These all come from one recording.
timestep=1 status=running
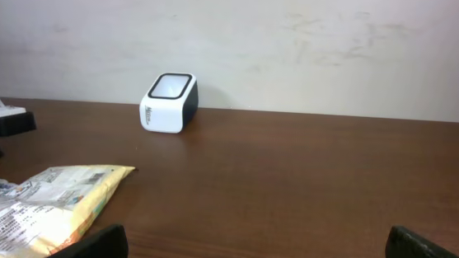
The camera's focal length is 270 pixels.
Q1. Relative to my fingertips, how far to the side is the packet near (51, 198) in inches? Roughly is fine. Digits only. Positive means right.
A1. -10

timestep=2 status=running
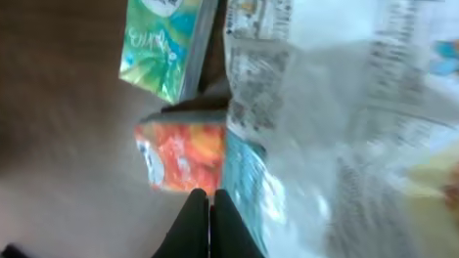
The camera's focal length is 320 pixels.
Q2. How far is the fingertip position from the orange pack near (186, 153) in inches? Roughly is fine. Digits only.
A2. 4

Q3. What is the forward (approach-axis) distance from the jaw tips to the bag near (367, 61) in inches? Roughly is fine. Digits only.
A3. 2

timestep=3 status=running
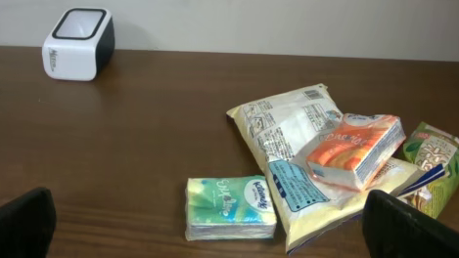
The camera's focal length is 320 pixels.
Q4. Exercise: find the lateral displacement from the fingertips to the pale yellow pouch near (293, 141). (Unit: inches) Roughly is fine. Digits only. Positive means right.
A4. 3

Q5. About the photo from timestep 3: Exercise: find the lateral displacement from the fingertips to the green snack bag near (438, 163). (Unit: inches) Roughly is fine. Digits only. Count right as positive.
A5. 8

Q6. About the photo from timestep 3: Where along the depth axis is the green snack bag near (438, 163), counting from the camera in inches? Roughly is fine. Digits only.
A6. 11

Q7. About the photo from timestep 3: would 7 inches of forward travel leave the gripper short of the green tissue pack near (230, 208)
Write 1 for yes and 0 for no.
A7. 0

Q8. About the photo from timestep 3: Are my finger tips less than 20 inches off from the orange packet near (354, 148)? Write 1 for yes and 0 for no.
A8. 1

